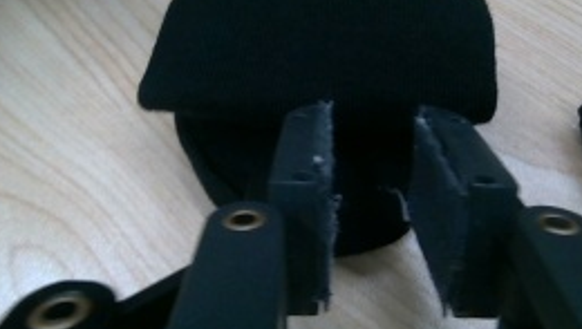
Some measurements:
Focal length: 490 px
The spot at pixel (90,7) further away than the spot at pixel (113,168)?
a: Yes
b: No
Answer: a: Yes
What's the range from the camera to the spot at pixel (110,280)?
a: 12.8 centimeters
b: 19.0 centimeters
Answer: a: 12.8 centimeters
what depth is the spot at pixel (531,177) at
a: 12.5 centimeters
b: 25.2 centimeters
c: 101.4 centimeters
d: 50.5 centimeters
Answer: a: 12.5 centimeters
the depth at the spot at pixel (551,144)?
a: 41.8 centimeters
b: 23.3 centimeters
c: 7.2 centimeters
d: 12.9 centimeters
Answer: d: 12.9 centimeters
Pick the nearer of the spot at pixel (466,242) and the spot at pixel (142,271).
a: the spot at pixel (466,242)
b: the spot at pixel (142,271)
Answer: a: the spot at pixel (466,242)
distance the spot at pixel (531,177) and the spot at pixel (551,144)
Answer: 1.3 centimeters
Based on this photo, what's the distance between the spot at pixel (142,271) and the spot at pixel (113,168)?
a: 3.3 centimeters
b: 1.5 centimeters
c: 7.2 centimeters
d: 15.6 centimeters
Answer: a: 3.3 centimeters
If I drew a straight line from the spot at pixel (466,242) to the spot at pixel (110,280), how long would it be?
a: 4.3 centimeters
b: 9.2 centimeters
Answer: b: 9.2 centimeters
